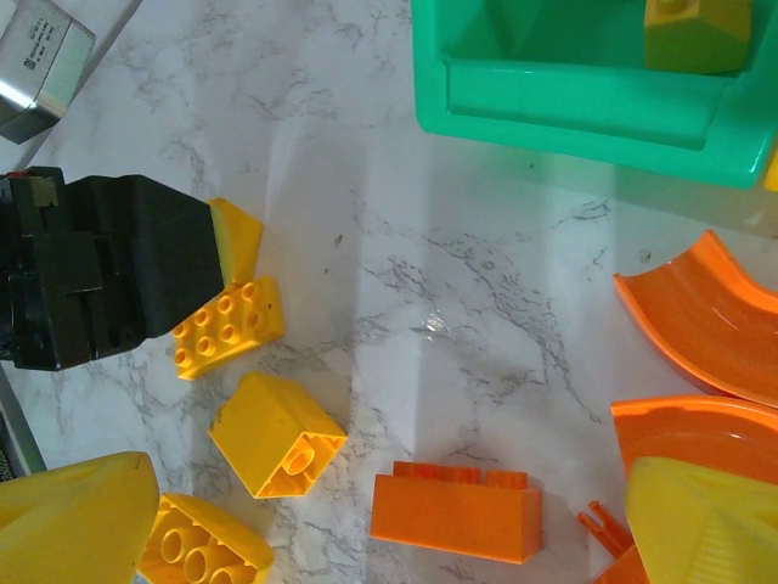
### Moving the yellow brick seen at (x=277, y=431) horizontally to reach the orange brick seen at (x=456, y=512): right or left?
Right

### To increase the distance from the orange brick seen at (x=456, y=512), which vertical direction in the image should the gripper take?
Up

